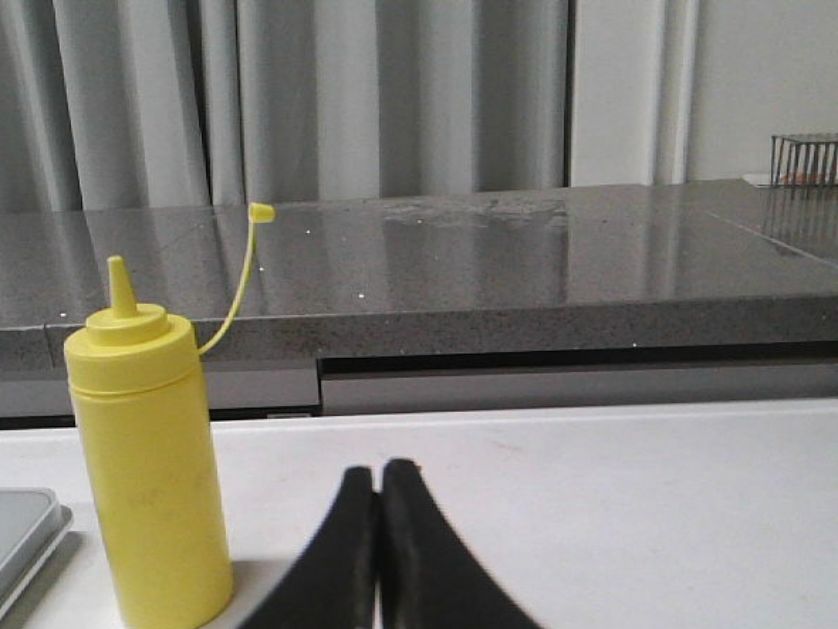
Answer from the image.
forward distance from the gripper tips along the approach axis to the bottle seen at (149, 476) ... 20 centimeters
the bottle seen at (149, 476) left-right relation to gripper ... Left
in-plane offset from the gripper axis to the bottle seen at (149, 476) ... 12 centimeters to the left and 12 centimeters down
